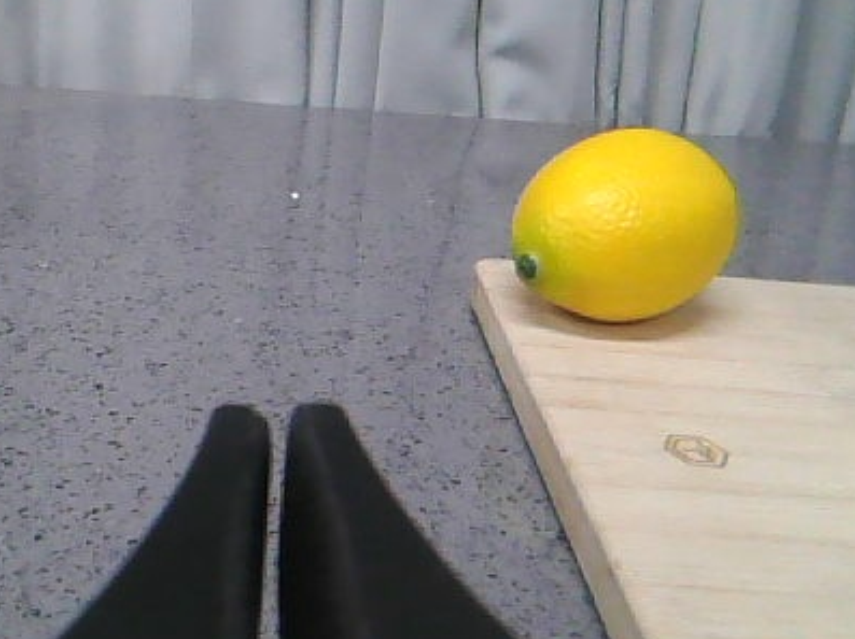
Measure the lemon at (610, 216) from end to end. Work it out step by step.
Actual span ≈ 7.0 cm
Endpoints: (533, 178), (717, 270)
Apparent span = sqrt((717 - 533)^2 + (270 - 178)^2) = 206 px
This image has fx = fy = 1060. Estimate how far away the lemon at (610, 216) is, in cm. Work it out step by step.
Distance from the camera = focal length * actual span / apparent span = 1060 * 7.0 / 206 = 36.0 cm
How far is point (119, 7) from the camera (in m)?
0.740
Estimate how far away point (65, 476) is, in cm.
30.1
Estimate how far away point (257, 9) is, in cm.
72.9
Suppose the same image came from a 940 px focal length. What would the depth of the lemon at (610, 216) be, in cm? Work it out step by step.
Distance from the camera = focal length * actual span / apparent span = 940 * 7.0 / 206 = 31.9 cm
